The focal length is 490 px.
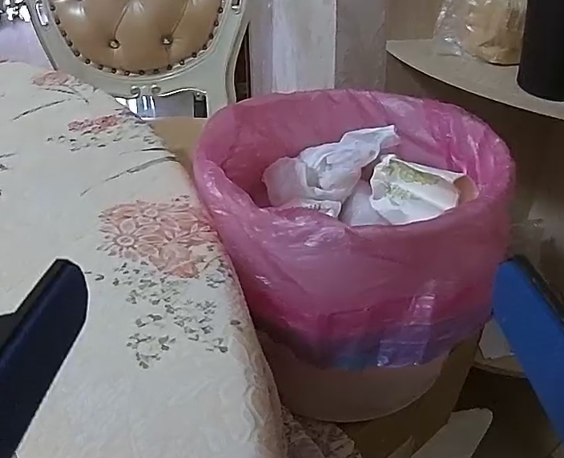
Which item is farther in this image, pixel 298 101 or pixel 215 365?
pixel 298 101

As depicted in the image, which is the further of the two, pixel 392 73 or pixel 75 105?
pixel 392 73

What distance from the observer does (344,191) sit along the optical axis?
1.388 feet

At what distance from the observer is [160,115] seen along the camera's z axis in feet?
3.556

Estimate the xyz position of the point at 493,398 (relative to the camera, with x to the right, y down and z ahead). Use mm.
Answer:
(323, 279, 696)

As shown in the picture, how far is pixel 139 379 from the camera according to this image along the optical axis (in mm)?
216

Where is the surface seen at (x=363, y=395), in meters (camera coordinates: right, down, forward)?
(0.062, 0.132, 0.370)

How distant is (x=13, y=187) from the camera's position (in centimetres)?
34.3

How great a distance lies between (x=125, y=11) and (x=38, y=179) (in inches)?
28.53

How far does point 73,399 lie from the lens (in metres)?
0.205

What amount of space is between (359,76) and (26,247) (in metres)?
0.434

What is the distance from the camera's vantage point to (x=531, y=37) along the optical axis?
1.234 feet

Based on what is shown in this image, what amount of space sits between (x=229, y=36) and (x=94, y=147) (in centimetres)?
69.1

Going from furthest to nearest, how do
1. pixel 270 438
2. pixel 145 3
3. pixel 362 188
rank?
pixel 145 3
pixel 362 188
pixel 270 438

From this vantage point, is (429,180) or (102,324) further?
(429,180)

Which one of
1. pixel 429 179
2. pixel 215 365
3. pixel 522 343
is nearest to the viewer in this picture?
pixel 522 343

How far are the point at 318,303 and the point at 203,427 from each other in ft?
0.343

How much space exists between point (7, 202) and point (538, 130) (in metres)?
0.674

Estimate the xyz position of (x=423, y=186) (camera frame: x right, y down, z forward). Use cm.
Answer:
(10.8, -3.0, 36.9)

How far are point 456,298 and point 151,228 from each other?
0.193 meters

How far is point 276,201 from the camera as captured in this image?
435mm

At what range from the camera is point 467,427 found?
0.627m

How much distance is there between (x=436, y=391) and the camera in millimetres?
481
